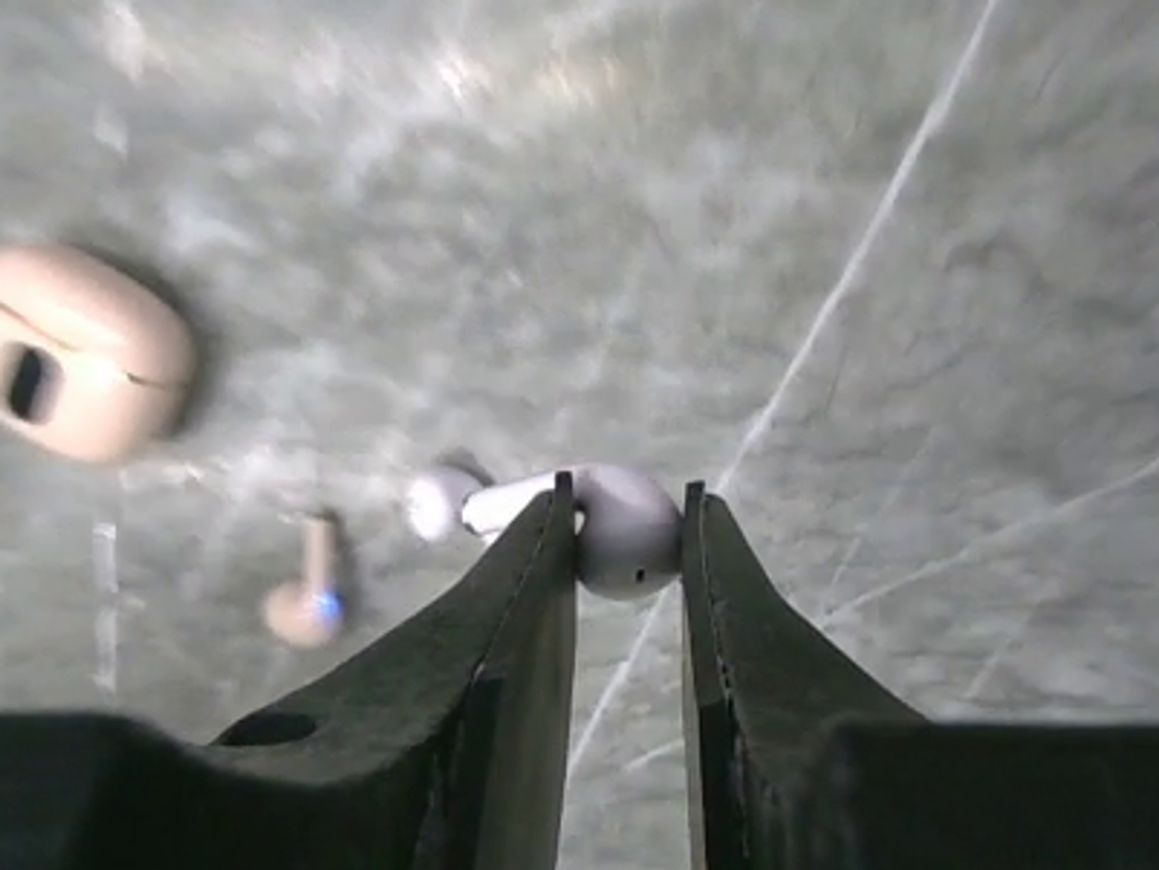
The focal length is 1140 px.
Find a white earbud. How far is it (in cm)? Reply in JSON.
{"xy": [631, 515], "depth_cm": 14.7}
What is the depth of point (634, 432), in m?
0.27
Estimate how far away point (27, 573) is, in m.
0.29
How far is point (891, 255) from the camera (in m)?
0.25
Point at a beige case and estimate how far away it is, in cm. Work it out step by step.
Location: (65, 354)
Opposite edges: (23, 436), (115, 269)
Size in pixels = √((115 − 23)² + (436 − 269)²) = 191 px
Real size ≈ 4.4 cm
Depth = focal length × real size / size in pixels = 1140 × 4.4 / 191 = 26.3 cm
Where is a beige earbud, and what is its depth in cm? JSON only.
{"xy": [304, 608], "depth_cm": 27.0}
